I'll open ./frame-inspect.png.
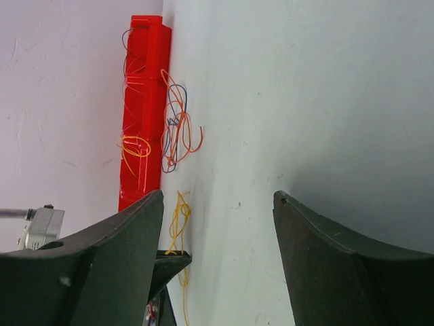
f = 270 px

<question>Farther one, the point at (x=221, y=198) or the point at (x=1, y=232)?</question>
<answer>the point at (x=1, y=232)</answer>
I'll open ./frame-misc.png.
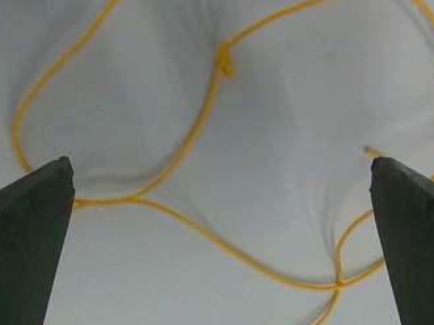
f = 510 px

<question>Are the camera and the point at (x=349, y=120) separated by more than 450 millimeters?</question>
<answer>no</answer>
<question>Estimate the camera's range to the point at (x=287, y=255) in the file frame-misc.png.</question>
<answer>~222 millimeters</answer>
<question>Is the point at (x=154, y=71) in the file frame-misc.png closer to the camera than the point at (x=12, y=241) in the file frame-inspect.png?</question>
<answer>yes</answer>
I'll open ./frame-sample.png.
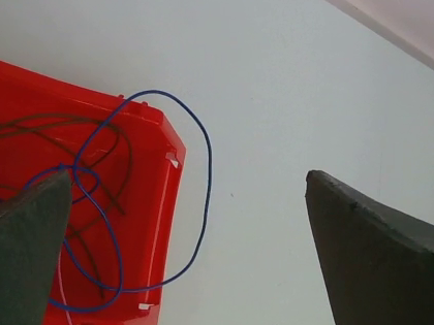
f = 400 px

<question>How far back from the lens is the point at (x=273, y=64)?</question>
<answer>~380 millimeters</answer>
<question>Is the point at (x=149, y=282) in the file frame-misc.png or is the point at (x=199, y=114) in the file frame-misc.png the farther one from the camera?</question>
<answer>the point at (x=149, y=282) in the file frame-misc.png</answer>
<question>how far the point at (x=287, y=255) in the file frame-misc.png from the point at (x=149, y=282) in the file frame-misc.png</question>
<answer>~60 millimeters</answer>
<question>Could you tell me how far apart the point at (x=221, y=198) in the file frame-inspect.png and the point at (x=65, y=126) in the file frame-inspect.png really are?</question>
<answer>~629 millimeters</answer>
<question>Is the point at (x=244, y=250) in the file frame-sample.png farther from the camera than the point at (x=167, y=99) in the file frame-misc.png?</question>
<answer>yes</answer>
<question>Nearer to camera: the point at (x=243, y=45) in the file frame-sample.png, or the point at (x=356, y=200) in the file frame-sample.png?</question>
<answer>the point at (x=356, y=200) in the file frame-sample.png</answer>
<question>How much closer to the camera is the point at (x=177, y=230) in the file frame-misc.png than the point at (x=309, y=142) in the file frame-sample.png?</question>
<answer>169 millimeters</answer>
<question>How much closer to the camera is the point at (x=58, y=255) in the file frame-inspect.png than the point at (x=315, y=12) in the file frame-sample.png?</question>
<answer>367 millimeters</answer>
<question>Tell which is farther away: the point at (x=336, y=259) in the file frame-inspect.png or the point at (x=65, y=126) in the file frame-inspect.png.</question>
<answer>the point at (x=65, y=126) in the file frame-inspect.png</answer>
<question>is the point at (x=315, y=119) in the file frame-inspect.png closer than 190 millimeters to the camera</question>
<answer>yes</answer>
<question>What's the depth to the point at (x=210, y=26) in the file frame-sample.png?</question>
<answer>~351 millimeters</answer>
